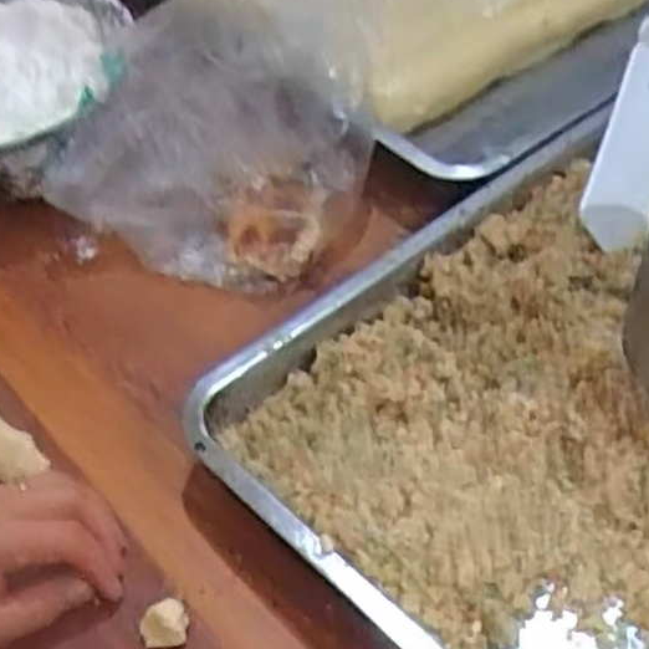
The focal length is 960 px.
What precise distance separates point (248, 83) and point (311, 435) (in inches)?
9.64

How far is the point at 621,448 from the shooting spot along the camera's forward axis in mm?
519

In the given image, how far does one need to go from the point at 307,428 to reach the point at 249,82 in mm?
240

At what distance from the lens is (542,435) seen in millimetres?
542

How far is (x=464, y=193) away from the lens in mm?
658

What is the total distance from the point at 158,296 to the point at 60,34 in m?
0.236

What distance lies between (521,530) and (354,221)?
0.946 ft

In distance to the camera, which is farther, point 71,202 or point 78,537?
point 71,202

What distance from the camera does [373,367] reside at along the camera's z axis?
56.7 centimetres

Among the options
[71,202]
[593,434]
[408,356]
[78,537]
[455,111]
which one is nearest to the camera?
[78,537]

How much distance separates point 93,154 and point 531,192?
29.0 centimetres

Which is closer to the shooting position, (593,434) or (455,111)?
(593,434)

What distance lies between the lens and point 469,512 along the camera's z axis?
0.501m

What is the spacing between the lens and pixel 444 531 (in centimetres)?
48.7

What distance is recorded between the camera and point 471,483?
51.9 cm

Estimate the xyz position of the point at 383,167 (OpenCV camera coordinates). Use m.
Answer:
(0.040, -0.106, 0.676)

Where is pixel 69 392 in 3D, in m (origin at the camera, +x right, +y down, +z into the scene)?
(-0.159, 0.042, 0.597)

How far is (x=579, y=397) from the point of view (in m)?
0.532

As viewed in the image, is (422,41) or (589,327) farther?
(422,41)

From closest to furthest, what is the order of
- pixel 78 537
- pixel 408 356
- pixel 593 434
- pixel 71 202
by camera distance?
1. pixel 78 537
2. pixel 593 434
3. pixel 408 356
4. pixel 71 202

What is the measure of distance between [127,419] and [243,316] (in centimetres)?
11.2

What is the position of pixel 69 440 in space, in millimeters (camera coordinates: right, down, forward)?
(-153, 70, 572)

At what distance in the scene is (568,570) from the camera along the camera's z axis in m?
0.488
